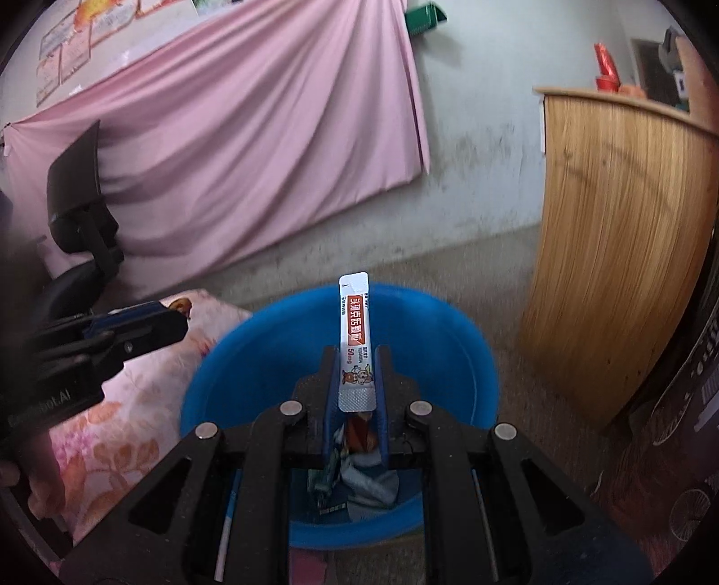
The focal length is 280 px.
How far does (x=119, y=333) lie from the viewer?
0.295 feet

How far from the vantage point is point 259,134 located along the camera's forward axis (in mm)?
844

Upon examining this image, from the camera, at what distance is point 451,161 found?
3.690ft

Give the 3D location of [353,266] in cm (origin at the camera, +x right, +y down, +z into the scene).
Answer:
(-0.7, -9.1, 126.1)

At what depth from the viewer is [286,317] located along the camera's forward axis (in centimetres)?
31.2

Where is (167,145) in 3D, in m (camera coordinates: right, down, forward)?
(-0.679, -0.513, 0.734)

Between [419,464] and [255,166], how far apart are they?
3.383 ft

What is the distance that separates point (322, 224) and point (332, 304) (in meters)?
0.85

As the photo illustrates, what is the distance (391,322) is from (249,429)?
0.808 feet

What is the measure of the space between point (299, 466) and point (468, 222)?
4.705 feet

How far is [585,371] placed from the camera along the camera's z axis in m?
0.46

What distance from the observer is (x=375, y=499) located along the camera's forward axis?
298mm

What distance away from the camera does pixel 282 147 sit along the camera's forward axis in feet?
2.88

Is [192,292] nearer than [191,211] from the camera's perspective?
Yes

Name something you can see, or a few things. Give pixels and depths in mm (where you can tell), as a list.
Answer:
- red label (354, 333): 129 mm
- black office chair (77, 212)
- wooden cabinet (616, 252)

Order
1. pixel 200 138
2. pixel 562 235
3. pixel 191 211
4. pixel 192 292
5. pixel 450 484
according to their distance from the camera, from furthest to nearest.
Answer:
pixel 191 211 > pixel 200 138 > pixel 562 235 > pixel 192 292 > pixel 450 484

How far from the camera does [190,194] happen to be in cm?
85.4

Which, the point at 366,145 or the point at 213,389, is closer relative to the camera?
the point at 213,389
